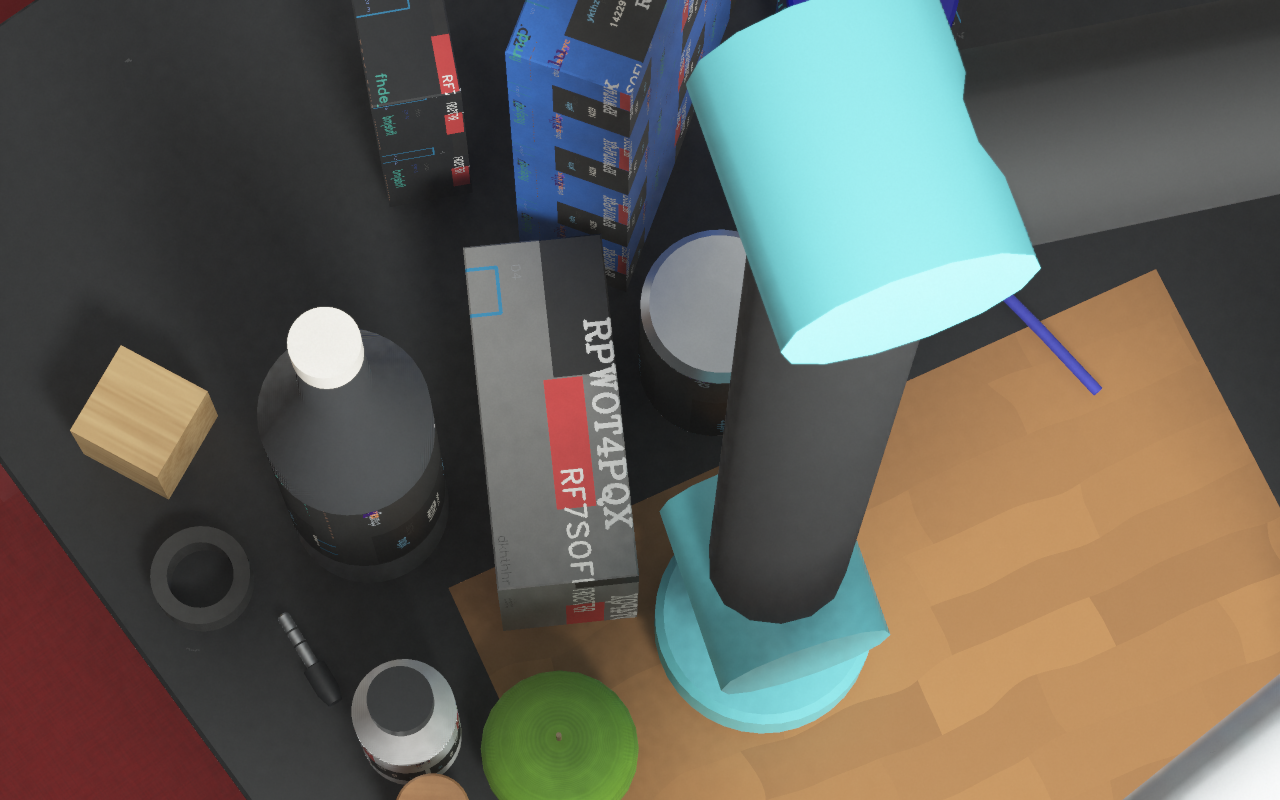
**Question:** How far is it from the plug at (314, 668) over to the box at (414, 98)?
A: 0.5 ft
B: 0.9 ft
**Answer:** B

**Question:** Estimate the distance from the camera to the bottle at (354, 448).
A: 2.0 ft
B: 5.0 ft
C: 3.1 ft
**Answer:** B

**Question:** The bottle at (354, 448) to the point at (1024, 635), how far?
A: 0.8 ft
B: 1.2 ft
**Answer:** B

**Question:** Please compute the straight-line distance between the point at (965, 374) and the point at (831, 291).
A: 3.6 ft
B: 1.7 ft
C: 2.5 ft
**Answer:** C

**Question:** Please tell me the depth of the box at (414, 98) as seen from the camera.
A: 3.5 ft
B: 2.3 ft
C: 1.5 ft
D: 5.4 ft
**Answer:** D

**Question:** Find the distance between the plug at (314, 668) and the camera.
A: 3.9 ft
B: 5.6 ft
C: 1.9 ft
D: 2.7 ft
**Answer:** B

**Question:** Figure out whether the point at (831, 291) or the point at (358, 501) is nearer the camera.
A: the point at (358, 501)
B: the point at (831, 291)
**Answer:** B

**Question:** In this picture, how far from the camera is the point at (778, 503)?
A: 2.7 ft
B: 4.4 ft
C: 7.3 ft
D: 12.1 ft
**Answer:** B

